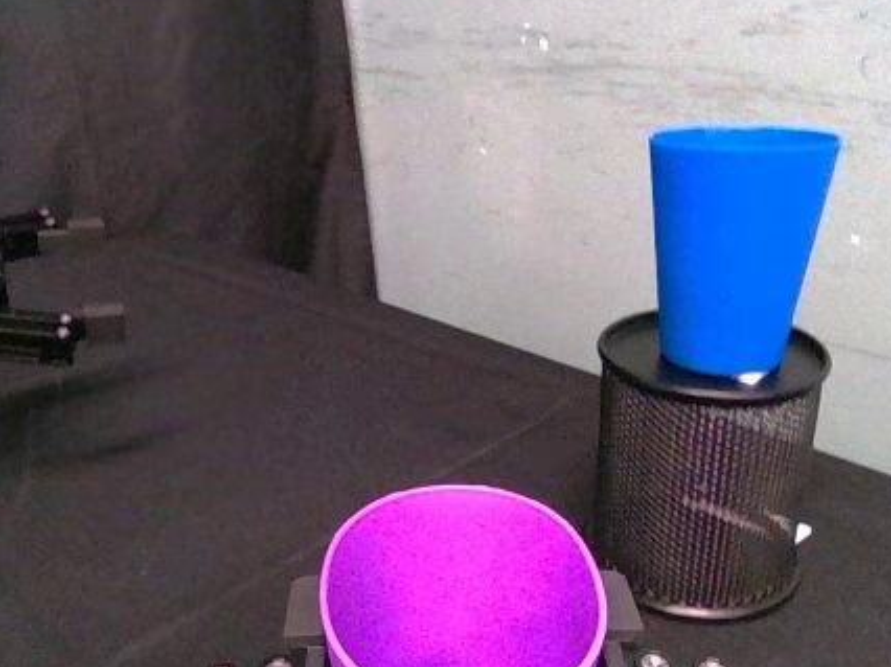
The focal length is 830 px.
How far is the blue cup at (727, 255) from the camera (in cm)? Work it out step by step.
Real size: about 5.1 cm
Edges: (655, 255), (812, 255)
Size in the image = 812 - 655 = 157 px
Depth = focal length * real size / size in the image = 830 * 5.1 / 157 = 27.0 cm
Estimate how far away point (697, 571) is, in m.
0.312
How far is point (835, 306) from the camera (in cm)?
67.1
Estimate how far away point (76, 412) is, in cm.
51.2
